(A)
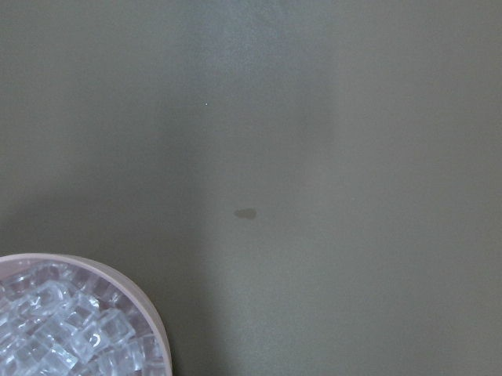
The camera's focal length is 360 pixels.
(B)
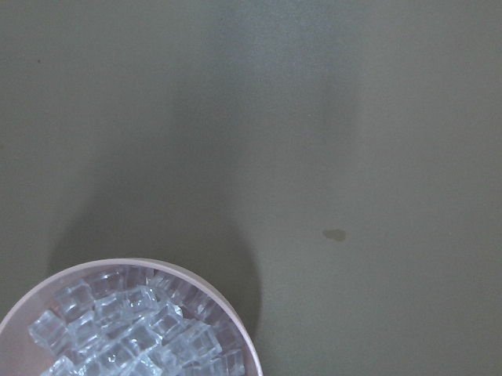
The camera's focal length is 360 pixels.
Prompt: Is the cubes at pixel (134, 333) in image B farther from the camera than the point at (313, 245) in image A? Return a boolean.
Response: False

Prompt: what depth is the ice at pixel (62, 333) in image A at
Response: 29.5 cm.

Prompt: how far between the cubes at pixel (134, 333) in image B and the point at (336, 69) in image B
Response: 28.9 cm.

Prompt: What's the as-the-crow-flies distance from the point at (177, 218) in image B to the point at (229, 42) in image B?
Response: 17.3 cm.

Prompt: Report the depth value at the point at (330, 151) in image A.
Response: 36.6 cm.

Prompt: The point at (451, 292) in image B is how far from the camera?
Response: 34.5 cm.

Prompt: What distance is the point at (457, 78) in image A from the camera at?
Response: 36.9 cm.

